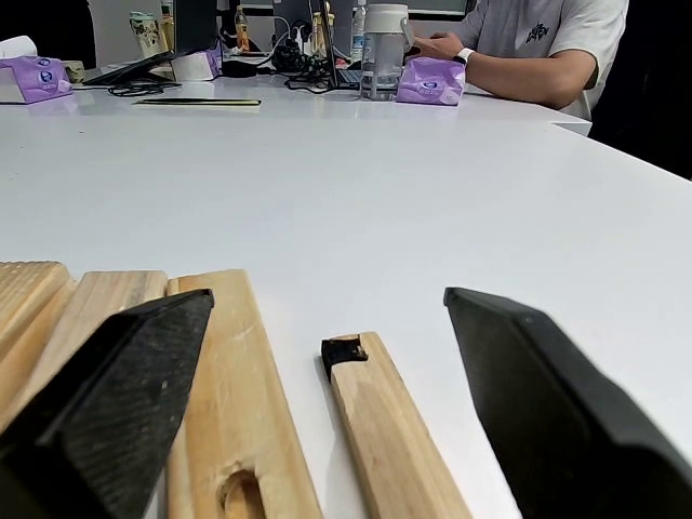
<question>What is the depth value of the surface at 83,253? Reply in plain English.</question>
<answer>The camera is 0.194 meters from the surface at 83,253.</answer>
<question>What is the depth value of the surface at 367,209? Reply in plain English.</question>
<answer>The camera is 0.252 meters from the surface at 367,209.</answer>
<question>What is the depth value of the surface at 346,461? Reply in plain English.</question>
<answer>The camera is 0.109 meters from the surface at 346,461.</answer>
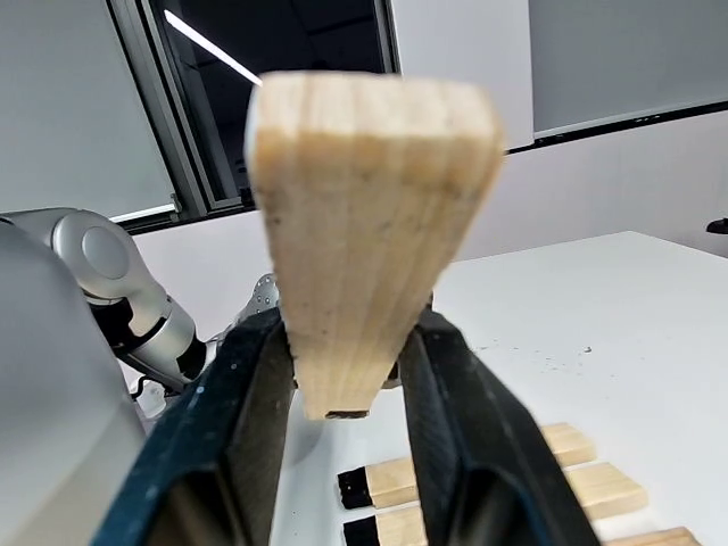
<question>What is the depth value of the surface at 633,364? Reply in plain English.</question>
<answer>The camera is 0.418 meters from the surface at 633,364.</answer>
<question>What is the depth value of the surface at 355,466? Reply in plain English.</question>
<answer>The camera is 0.368 meters from the surface at 355,466.</answer>
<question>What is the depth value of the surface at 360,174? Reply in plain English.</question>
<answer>The camera is 0.051 meters from the surface at 360,174.</answer>
